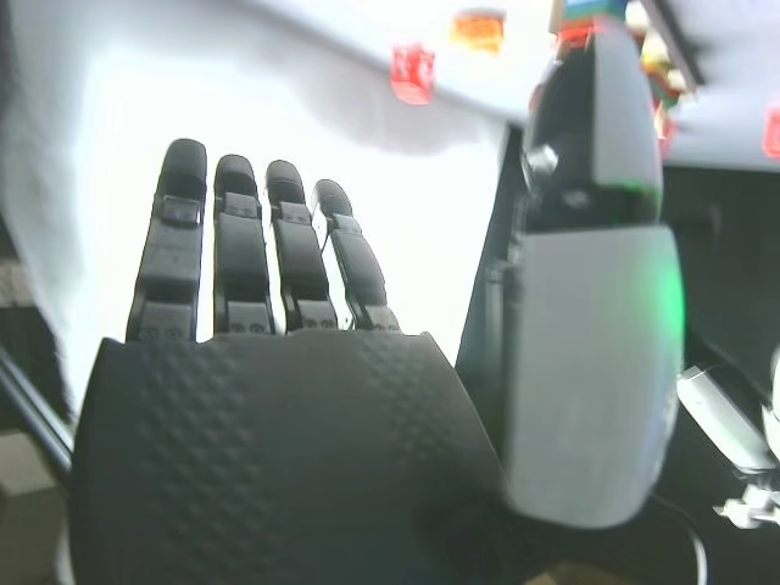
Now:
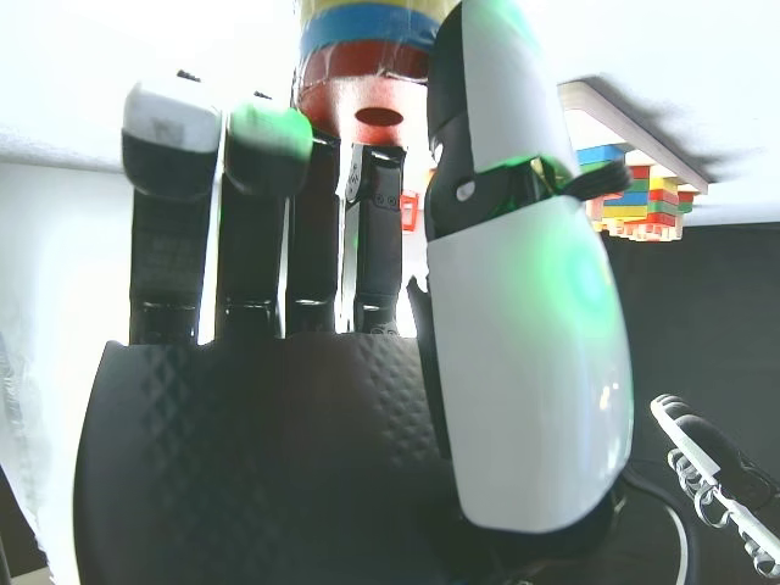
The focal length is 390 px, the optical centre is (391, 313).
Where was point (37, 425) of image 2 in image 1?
[59, 207]
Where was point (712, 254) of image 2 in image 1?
[693, 189]
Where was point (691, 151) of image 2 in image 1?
[685, 29]
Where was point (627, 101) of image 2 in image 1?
out of view
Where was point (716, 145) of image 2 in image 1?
[706, 23]
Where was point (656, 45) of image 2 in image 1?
out of view
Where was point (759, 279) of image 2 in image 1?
[728, 218]
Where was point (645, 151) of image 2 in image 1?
[644, 7]
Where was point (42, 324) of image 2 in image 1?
[74, 106]
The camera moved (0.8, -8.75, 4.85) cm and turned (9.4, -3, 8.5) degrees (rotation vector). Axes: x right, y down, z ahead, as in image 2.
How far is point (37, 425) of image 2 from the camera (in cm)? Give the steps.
In image 1: (59, 207)
Lens distortion: too large to triangulate
Depth by eye ~ 30.0 cm
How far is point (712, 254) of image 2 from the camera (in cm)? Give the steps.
In image 1: (693, 189)
Lens distortion: too large to triangulate
Depth by eye ~ 59.1 cm
